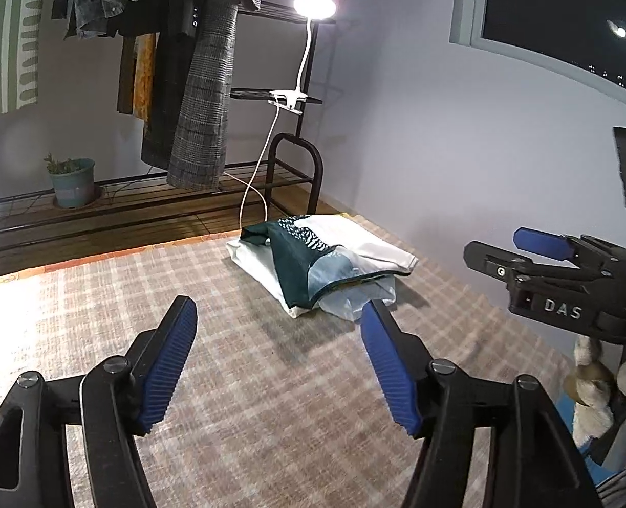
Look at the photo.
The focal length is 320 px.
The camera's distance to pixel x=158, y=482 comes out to 199 millimetres.
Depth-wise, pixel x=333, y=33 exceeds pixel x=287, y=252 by 925 millimetres.
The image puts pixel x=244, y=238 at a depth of 509 millimetres.
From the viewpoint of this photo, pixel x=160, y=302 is 396 millimetres away.
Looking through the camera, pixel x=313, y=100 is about 1003 millimetres away.
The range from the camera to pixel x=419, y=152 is 1206 millimetres.
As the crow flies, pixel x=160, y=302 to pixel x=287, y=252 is 193 millimetres.
